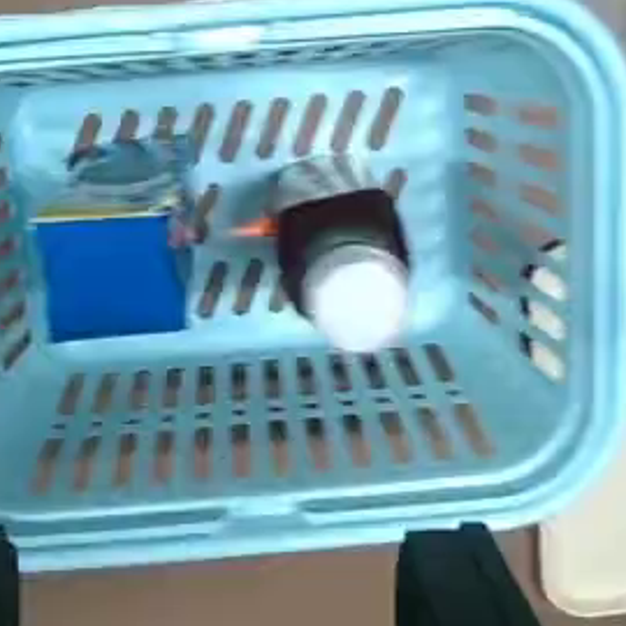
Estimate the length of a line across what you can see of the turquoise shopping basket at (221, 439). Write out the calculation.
Actual span ~ 22.9 cm
Edges: (217, 1), (259, 549)
Apparent span = sqrt((259 - 217)**2 + (549 - 1)**2) = 550 px
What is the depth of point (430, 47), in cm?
48.8
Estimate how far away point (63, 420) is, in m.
0.480
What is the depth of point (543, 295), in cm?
42.1
